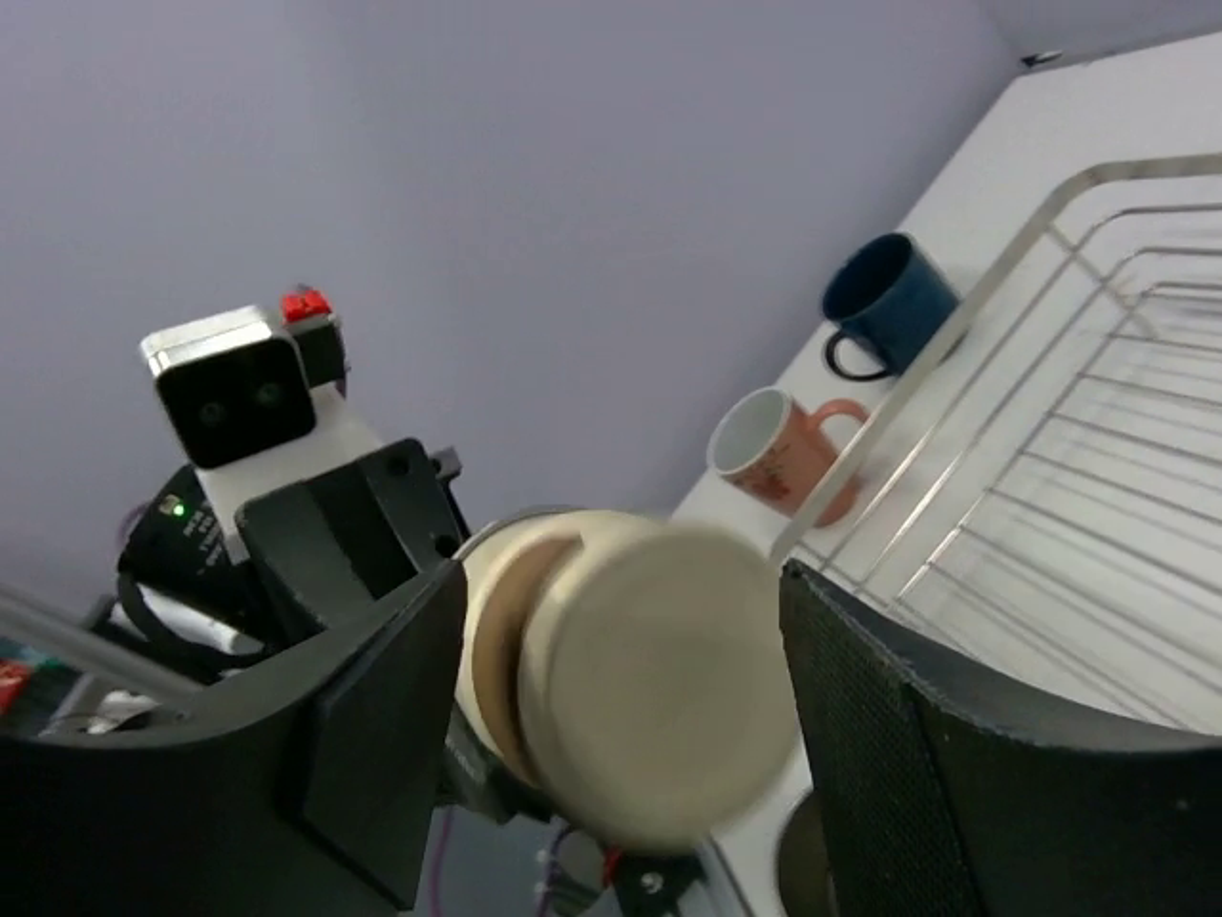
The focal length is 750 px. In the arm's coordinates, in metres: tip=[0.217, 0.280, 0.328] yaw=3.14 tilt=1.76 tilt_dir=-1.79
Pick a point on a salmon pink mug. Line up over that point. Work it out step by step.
Salmon pink mug: at (770, 447)
Going straight down, the gripper lands at: (619, 560)
Gap right in the image ≈ -0.066 m, after correcting for the viewing angle (in raw pixels, the point is right of the landing spot)
Gap up in the image ≈ 0.335 m
Image right, in the arm's axes = (cos(yaw), sin(yaw)) = (cos(3.14), sin(3.14)) = (-1.000, 0.002)
Image up, in the arm's axes = (-sin(yaw), cos(yaw)) = (-0.002, -1.000)
Move = gap right · image right + gap up · image up = -0.066 · (-1.000, 0.002) + 0.335 · (-0.002, -1.000) = (0.065, -0.335) m
New position = tip + move = (0.217, 0.280) + (0.065, -0.335) = (0.282, -0.055) m
Length of the move = √(0.065² + (-0.335)²) = 0.341 m
Lined up to begin with (within 0.02 m)? 0.341 ≥ 0.02, so no
